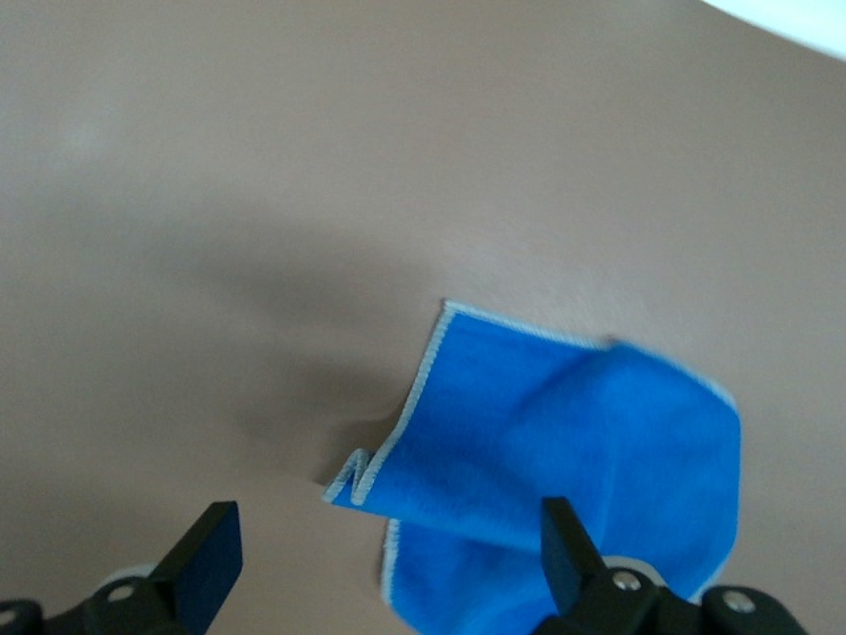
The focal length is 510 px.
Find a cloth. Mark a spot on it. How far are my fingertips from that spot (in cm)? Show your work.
Where the fingertips would meet: at (392, 505), depth ≈ 16.4 cm
Cloth: at (569, 463), depth ≈ 27.0 cm
Ahead = object depth - fingertip depth = 27.0 - 16.4 = 10.6 cm
Right of the fingertips ≈ 8.6 cm
Down from the fingertips ≈ 1.6 cm
Total distance = √(ahead² + right² + down²) = √(10.6² + 8.6² + 1.6²) = 13.7 cm
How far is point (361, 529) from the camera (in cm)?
28.2
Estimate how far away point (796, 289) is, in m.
0.275
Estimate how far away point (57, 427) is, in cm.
28.1
